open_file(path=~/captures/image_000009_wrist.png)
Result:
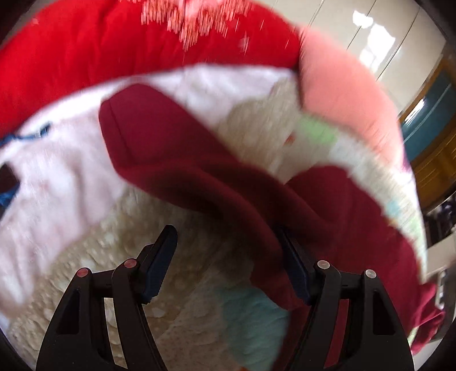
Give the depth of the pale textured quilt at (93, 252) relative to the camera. About 10 cm.
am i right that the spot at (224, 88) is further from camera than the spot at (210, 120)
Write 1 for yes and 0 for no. 1
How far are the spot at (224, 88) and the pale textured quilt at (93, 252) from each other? About 28 cm.
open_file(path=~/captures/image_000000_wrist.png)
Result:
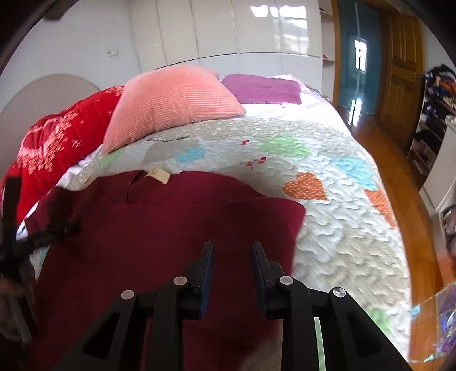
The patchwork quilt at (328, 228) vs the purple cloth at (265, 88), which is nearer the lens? The patchwork quilt.
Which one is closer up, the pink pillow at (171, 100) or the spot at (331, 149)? The spot at (331, 149).
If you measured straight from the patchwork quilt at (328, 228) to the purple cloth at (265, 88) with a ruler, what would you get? About 61 cm.
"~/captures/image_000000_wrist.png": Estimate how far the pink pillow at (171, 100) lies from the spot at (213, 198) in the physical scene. About 33 cm.
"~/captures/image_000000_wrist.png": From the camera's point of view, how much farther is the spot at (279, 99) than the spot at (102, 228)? About 29 cm.
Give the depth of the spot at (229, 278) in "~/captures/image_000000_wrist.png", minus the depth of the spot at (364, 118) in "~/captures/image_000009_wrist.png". -14 cm.
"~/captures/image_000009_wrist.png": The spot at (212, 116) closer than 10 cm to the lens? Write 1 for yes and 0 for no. 0
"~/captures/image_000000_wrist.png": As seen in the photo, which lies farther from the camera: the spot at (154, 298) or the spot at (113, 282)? The spot at (113, 282).
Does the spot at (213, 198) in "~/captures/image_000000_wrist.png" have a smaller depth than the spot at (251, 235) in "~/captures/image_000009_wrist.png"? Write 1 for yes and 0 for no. 0
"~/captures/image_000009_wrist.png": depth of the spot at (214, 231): About 14 cm.
